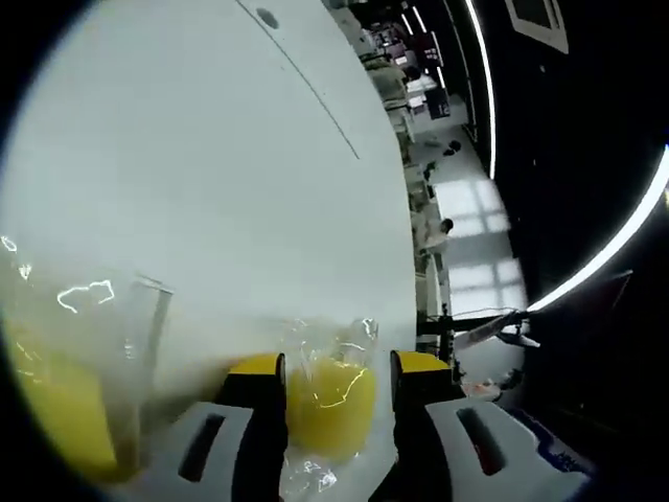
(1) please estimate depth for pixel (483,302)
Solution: 374.7 centimeters
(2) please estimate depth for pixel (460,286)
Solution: 405.4 centimeters
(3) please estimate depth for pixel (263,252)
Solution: 13.0 centimeters
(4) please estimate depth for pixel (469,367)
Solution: 331.7 centimeters
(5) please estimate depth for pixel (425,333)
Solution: 76.5 centimeters
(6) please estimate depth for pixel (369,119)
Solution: 46.3 centimeters
